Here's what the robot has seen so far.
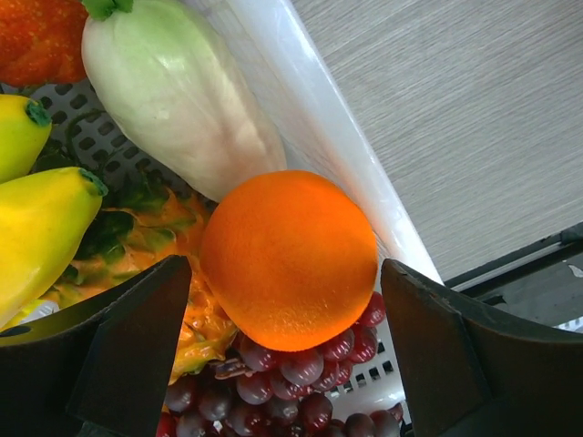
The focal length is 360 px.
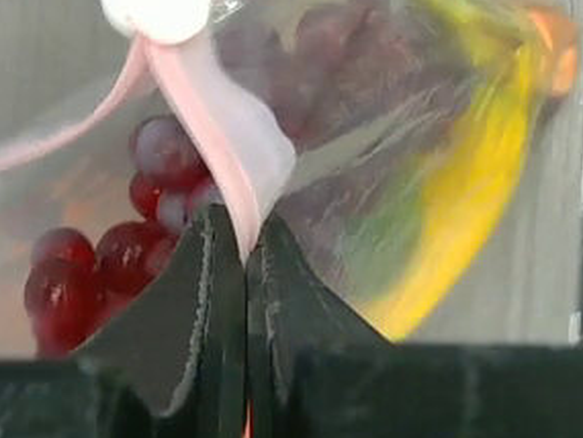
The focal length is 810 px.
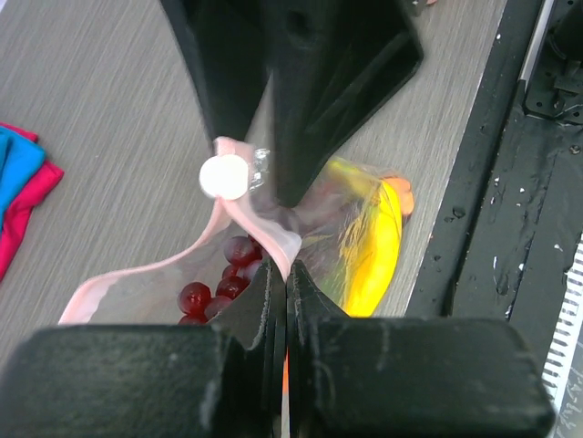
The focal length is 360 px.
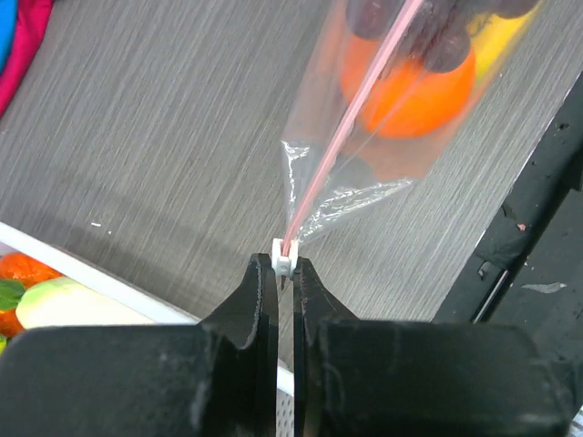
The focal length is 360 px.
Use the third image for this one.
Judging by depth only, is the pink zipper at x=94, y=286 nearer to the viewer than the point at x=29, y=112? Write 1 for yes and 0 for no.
1
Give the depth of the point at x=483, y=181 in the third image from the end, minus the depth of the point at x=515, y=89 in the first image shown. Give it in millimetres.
101 mm
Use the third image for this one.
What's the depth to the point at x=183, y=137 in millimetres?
around 465 mm
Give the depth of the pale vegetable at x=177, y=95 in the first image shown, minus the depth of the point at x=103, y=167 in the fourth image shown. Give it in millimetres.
-243 mm
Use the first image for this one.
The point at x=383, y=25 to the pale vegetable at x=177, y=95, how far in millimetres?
around 135 mm
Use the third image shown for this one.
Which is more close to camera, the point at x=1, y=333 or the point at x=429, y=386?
the point at x=429, y=386
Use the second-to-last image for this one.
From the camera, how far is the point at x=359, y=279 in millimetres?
around 304 mm
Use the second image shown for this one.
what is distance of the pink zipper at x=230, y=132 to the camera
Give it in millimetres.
around 128 mm
